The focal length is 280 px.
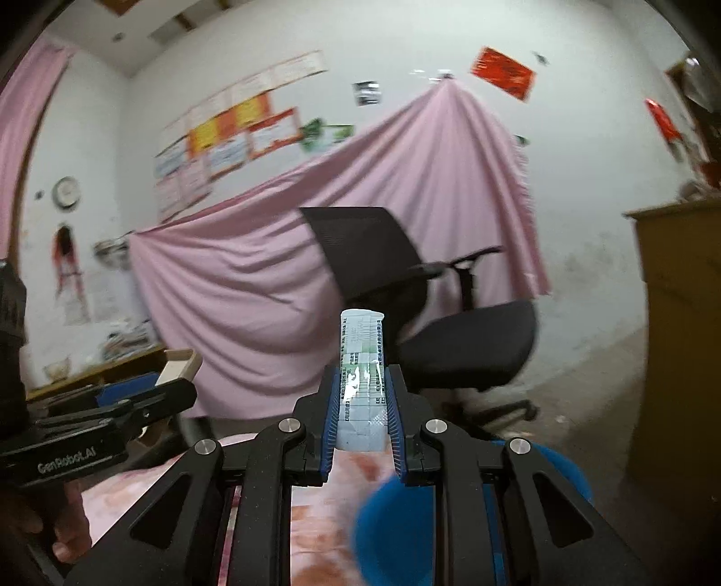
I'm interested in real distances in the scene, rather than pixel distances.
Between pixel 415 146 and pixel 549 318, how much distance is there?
3.219ft

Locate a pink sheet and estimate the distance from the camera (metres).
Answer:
(253, 280), 1.118 metres

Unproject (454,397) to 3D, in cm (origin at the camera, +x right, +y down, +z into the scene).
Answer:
(30.6, 30.5, 79.6)

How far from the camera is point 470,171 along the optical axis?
100.5cm

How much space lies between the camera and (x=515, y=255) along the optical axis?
3.177 ft

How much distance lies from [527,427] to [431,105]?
1427 millimetres

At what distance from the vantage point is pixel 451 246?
1.052m

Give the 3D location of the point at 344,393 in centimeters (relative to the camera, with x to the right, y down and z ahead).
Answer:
(-0.6, 3.9, 11.3)

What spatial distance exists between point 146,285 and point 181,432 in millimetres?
926

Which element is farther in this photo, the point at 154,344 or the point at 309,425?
the point at 154,344

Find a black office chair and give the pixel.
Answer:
(433, 316)

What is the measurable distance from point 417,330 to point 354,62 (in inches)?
53.90

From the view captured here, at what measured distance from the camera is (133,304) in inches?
50.52

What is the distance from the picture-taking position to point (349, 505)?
25.7cm

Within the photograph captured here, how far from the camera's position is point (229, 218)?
1.101 m

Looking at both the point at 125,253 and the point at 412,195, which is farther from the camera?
the point at 125,253

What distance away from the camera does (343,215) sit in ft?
2.833

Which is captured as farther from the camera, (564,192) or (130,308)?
(130,308)

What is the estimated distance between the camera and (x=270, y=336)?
112.5cm
